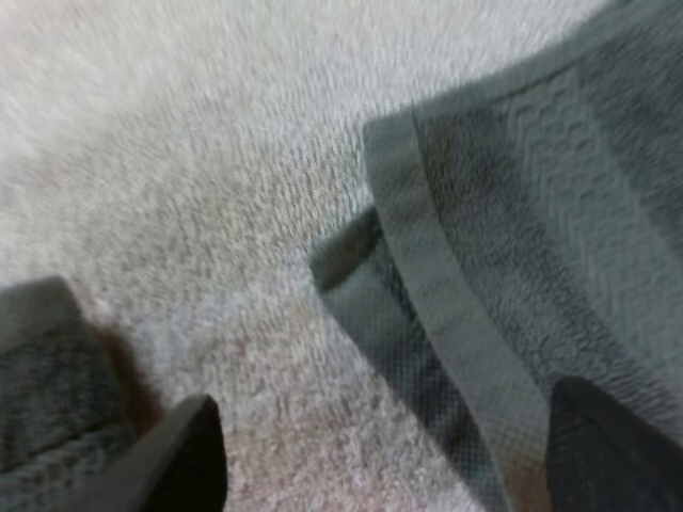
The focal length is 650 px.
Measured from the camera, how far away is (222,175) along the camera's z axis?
219 mm

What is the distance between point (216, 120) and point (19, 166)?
6.6 centimetres

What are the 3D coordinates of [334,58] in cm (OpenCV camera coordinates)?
(-0.7, -7.3, 22.6)

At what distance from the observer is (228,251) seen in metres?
0.215

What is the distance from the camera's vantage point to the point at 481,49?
0.749 feet

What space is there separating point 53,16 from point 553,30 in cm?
17.3

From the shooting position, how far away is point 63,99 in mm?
222

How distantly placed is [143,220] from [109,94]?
0.046 meters

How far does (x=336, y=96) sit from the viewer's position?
224 millimetres

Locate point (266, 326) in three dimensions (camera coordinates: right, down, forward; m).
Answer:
(-0.029, 0.020, 0.211)

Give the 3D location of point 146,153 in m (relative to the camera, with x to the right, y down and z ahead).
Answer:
(-0.070, -0.038, 0.219)

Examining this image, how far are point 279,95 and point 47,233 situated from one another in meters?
0.089

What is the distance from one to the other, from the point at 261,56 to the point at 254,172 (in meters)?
0.042

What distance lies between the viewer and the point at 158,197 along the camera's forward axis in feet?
0.711

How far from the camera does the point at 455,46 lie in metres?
0.228

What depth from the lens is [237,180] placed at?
219 mm

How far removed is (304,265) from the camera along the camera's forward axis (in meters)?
0.214

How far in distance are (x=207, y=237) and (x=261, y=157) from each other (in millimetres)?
33
